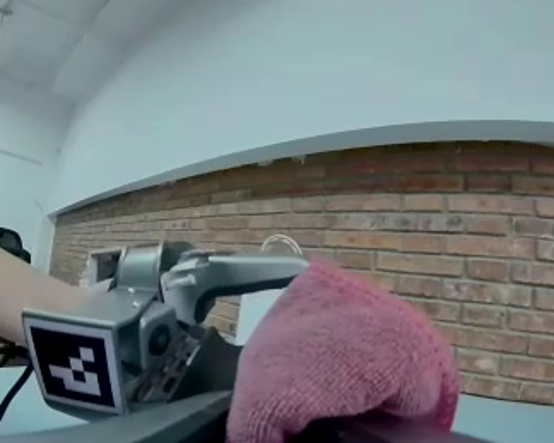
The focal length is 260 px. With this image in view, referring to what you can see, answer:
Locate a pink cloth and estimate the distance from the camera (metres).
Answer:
(320, 383), 0.069 metres

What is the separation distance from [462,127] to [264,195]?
682 millimetres

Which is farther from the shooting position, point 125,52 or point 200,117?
point 125,52

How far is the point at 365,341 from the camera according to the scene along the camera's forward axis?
0.256ft

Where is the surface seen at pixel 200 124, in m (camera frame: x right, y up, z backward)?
(-0.332, 0.440, -1.115)

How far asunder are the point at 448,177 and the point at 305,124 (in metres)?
0.452

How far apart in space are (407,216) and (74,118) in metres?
4.052

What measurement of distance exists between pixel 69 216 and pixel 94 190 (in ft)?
4.283

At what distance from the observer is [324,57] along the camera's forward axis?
0.841 metres

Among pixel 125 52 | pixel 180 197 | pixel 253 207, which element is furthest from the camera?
pixel 125 52

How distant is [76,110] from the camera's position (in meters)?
2.988

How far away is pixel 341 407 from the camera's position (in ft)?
0.215

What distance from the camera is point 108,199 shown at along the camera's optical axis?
1855mm

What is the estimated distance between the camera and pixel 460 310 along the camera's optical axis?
1.837 ft

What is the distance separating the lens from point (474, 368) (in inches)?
19.48

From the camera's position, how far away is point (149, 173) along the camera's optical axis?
50.15 inches

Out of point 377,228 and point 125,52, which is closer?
point 377,228

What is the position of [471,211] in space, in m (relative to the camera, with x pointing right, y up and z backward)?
(0.521, 0.044, -0.613)
